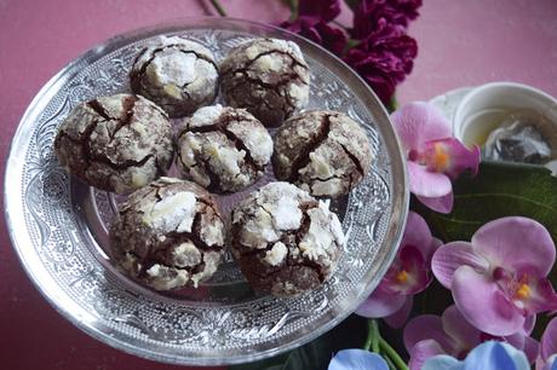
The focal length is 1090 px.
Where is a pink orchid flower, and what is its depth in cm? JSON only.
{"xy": [403, 275], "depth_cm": 51.9}
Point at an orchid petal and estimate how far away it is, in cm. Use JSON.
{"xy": [484, 302], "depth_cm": 49.0}
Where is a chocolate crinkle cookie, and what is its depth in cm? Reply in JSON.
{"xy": [116, 143], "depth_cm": 49.7}
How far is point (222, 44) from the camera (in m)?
0.57
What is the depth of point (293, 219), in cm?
48.8
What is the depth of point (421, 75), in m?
0.64
